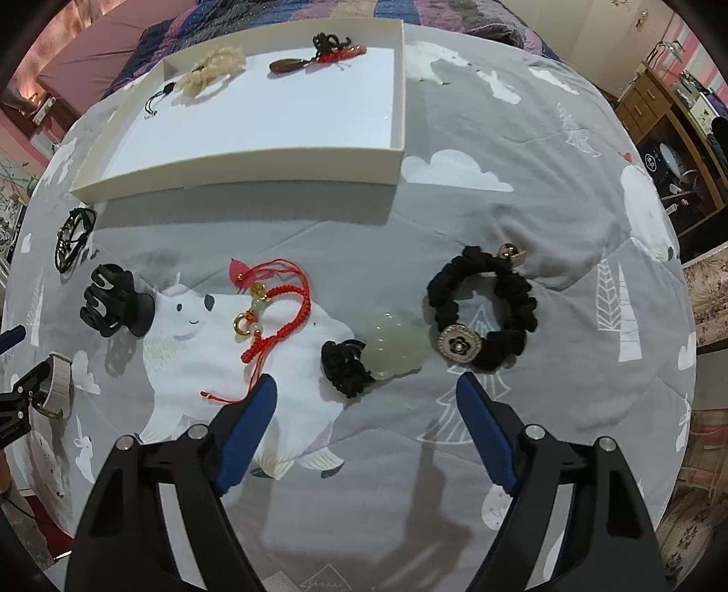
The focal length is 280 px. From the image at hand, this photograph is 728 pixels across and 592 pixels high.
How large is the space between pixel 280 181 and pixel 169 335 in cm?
12.6

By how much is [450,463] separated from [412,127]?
9.06 inches

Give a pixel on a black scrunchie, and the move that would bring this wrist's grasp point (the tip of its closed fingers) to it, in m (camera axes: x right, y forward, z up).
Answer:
(481, 310), offset (0.066, 0.023, 0.030)

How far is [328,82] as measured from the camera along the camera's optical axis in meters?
0.200

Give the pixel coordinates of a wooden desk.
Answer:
(659,109)

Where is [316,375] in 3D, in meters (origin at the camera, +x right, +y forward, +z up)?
(-0.026, 0.145, -0.041)

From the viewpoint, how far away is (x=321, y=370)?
0.146m

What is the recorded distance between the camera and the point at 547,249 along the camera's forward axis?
158 millimetres

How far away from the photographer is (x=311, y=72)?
20.5 cm

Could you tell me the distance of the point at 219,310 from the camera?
15.3 centimetres

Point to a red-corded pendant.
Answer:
[318, 53]

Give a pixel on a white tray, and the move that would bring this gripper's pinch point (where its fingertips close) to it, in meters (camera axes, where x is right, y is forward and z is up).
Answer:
(255, 158), offset (-0.068, 0.017, 0.122)

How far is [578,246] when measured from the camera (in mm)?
160

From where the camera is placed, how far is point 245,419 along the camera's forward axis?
8.2 centimetres

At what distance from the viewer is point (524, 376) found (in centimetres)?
14.3

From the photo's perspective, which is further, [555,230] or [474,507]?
[555,230]

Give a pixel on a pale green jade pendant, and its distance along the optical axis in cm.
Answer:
(395, 345), 14.7 cm

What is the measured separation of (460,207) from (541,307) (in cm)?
8.3

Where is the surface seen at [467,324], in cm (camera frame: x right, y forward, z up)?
(5.8, 15.1, -1.5)

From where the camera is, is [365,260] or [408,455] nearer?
[408,455]

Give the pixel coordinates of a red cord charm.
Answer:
(274, 310)

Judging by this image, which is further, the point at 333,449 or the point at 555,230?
the point at 555,230

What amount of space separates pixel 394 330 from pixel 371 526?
0.390 ft
